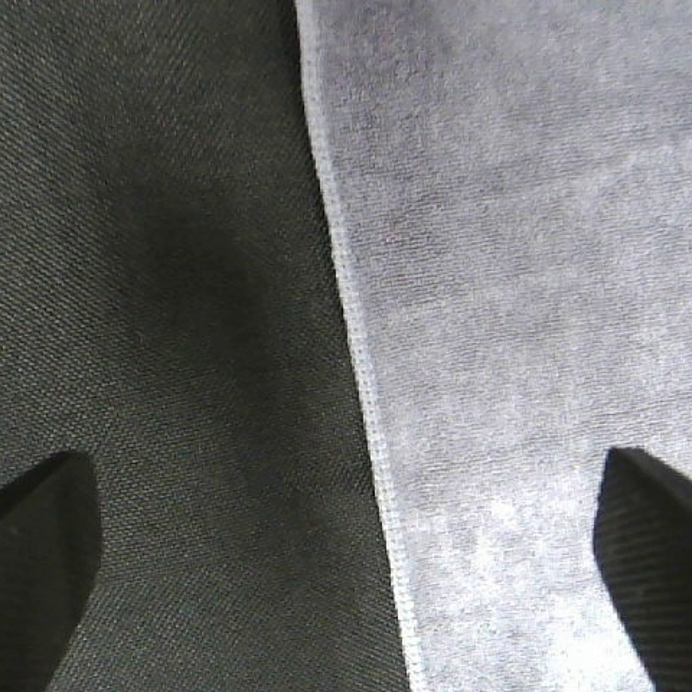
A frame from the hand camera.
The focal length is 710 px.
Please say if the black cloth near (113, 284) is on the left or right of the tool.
Left

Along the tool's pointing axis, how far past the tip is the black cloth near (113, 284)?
109 millimeters

